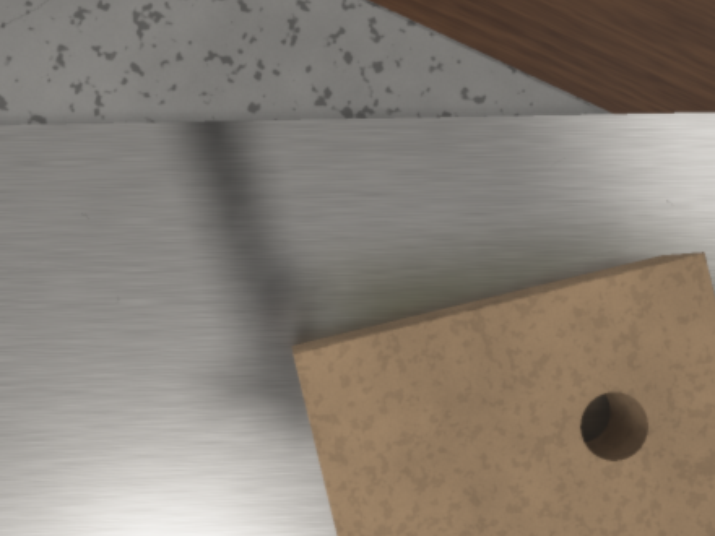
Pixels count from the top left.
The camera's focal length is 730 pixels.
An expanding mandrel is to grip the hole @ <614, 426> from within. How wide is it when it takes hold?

2.2 cm

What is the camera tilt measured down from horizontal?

84°

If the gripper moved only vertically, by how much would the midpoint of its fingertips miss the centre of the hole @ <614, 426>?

9.0 cm

